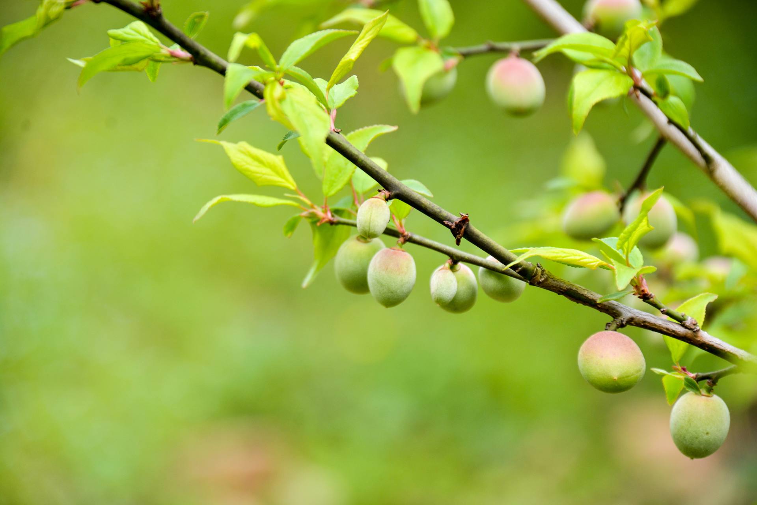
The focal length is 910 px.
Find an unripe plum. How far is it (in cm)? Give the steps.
Location: (611, 362)
Edge pixels: (580, 349), (643, 375)
Size in pixels = √((643 − 580)² + (375 − 349)²) = 68 px
Actual size ≈ 2.1 cm
Depth = focal length × actual size ÷ size in pixels = 910 × 2.1 ÷ 68 = 28.1 cm
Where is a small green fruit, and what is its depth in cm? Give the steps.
Location: (700, 424)
Edge pixels: (690, 457), (706, 396)
Size in pixels = √((706 − 690)² + (457 − 396)²) = 63 px
Actual size ≈ 2.0 cm
Depth = focal length × actual size ÷ size in pixels = 910 × 2.0 ÷ 63 = 28.9 cm
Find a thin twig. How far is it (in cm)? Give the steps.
Location: (643, 172)
Edge pixels: (620, 210), (664, 137)
Size in pixels = √((664 − 620)² + (210 − 137)²) = 85 px
Actual size ≈ 3.7 cm
Depth = focal length × actual size ÷ size in pixels = 910 × 3.7 ÷ 85 = 39.6 cm
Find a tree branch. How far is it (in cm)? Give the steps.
Location: (502, 47)
Edge pixels: (454, 50), (553, 39)
Size in pixels = √((553 − 454)² + (50 − 39)²) = 100 px
Actual size ≈ 4.4 cm
Depth = focal length × actual size ÷ size in pixels = 910 × 4.4 ÷ 100 = 40.0 cm
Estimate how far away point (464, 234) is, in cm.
26.6
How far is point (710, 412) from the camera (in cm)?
28.6
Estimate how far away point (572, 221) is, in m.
0.400
